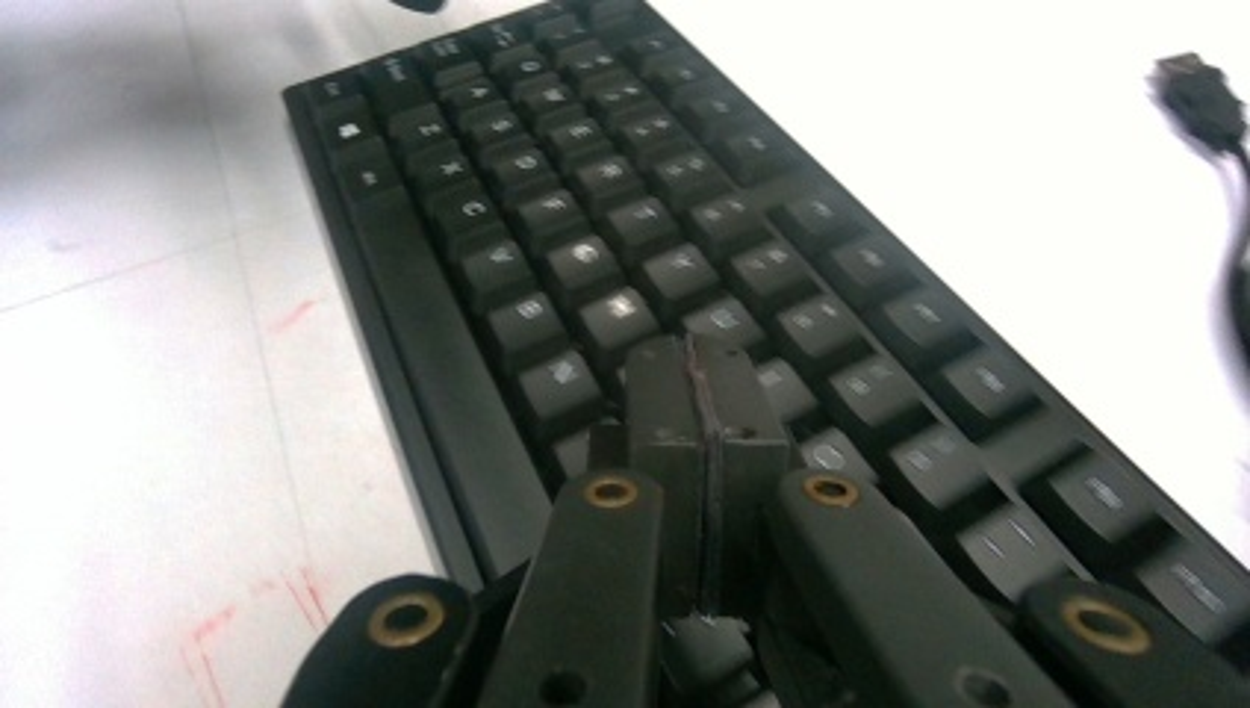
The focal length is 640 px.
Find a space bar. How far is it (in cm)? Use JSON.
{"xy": [479, 449], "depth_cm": 13.1}
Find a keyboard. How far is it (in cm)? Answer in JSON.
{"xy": [579, 207], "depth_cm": 17.4}
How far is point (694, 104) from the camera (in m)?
0.186
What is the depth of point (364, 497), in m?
0.145
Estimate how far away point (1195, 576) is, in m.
0.110
